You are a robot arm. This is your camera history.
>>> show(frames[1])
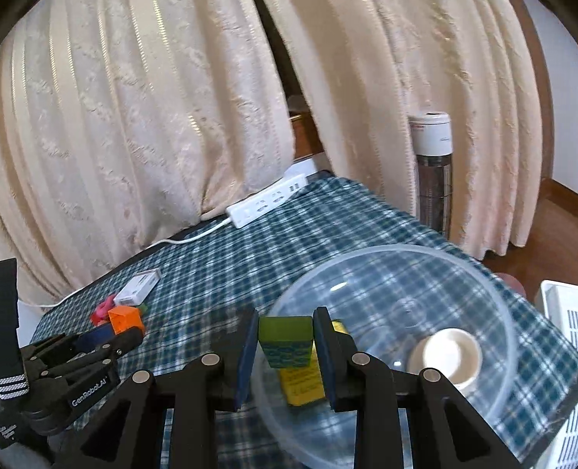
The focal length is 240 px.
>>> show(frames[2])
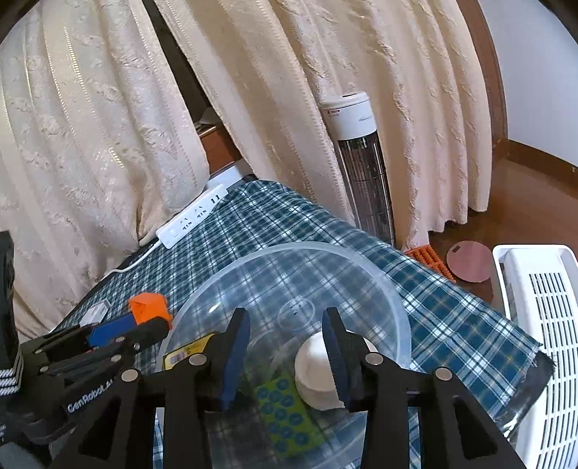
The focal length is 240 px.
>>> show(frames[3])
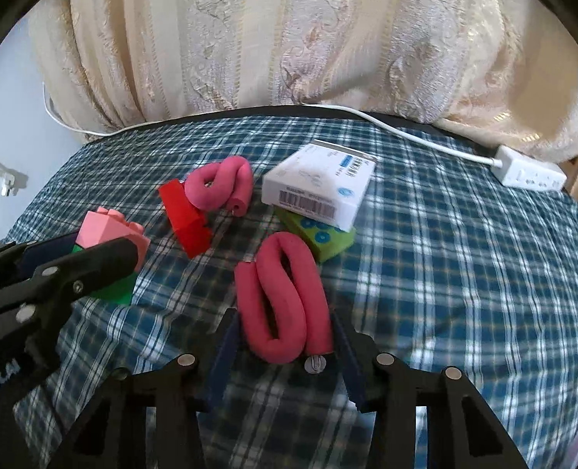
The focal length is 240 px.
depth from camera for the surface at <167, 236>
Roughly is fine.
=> 18 cm.
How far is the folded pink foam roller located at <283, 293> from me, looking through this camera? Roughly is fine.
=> 11 cm.
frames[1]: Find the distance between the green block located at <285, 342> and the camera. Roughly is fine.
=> 11 cm.
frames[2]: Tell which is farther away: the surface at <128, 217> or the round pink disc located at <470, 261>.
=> The round pink disc located at <470, 261>.
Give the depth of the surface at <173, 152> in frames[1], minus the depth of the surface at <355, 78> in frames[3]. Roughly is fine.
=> 16 cm.
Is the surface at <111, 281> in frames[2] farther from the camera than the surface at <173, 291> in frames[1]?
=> Yes.
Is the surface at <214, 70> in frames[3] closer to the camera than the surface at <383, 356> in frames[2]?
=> No.
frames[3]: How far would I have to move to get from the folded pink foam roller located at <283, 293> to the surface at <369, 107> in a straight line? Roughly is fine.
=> 32 cm.
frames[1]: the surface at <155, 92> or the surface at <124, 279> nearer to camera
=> The surface at <155, 92>.
